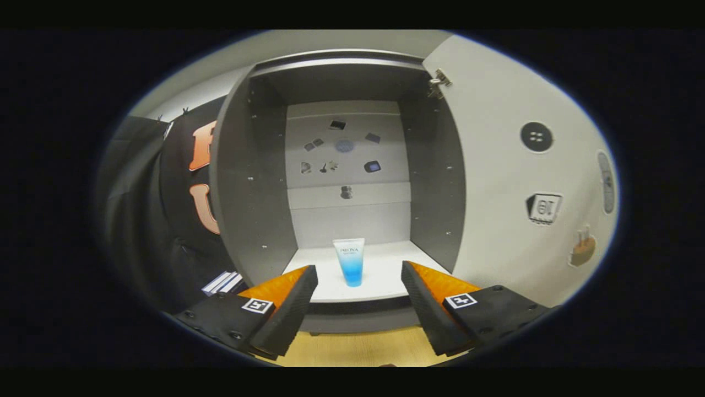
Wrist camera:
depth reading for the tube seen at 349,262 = 29.8 centimetres
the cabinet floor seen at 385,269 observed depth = 38.8 centimetres
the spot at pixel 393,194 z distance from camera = 52.8 centimetres
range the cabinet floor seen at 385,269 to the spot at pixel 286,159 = 44.1 centimetres
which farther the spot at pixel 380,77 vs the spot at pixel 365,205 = the spot at pixel 365,205
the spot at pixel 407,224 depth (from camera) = 54.5 centimetres
